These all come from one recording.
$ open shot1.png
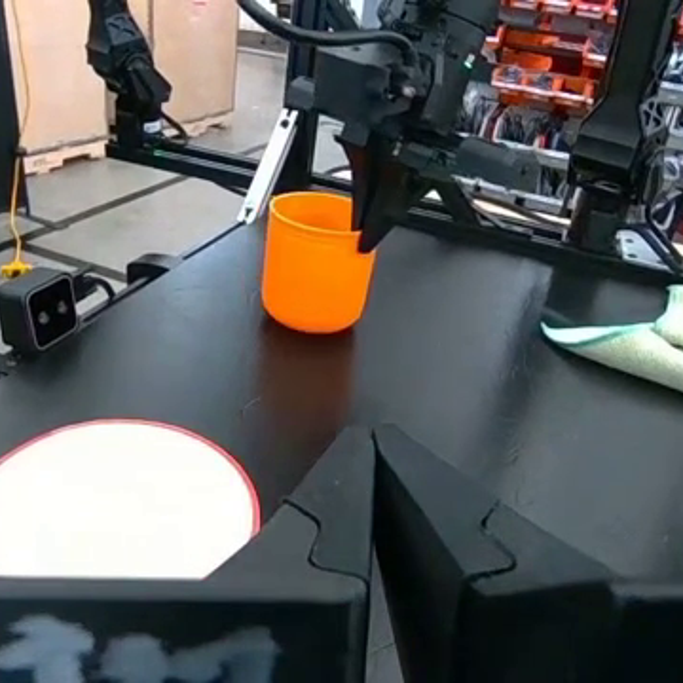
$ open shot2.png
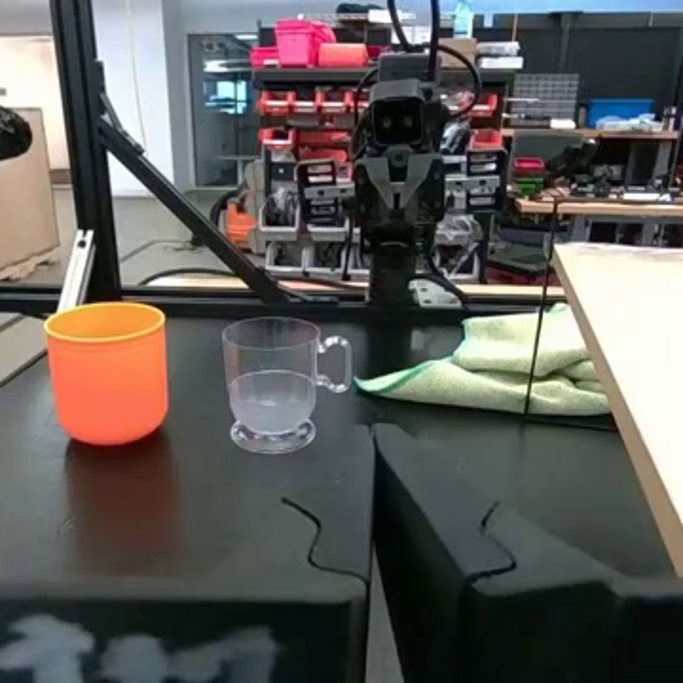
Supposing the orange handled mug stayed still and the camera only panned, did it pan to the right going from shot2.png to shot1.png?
No

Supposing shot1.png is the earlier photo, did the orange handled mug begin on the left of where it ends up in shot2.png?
No

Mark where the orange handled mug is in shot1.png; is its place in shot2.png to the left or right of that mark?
Left

